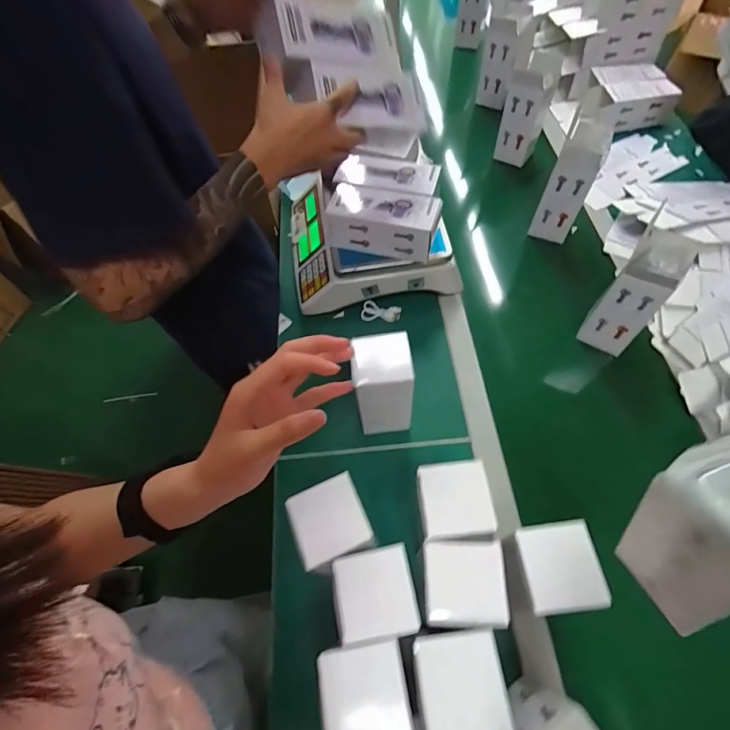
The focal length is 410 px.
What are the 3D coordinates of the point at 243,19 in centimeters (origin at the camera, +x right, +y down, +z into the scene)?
(-16.2, -46.1, 54.1)

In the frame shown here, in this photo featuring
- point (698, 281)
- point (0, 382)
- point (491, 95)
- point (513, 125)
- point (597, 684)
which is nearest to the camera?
point (597, 684)

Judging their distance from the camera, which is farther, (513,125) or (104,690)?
(513,125)

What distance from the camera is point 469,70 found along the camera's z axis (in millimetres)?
1279

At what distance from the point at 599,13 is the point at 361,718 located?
1.377 metres

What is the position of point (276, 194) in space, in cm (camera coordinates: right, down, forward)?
(-19.2, -36.7, 87.6)

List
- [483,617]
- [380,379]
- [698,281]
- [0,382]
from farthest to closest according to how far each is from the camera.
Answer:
[0,382] > [698,281] > [380,379] > [483,617]

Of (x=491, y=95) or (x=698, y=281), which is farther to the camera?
(x=491, y=95)

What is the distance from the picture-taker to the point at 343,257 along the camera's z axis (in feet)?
2.197

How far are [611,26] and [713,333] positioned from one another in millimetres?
776

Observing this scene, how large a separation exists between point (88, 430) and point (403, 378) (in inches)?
63.61

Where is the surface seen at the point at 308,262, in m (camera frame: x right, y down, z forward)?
(-0.101, -0.184, 0.726)

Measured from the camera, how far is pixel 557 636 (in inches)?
24.85

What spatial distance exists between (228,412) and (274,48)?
0.643 m

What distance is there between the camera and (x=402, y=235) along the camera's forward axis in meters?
0.599

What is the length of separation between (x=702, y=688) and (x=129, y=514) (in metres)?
0.726

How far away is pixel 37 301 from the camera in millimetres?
1564

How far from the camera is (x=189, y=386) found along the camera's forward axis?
168.7 centimetres

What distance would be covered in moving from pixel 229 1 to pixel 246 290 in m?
0.362

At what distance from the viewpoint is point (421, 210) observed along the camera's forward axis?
601 millimetres

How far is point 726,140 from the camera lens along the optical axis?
0.849m

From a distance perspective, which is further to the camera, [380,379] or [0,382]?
[0,382]

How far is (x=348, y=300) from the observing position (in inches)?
27.75
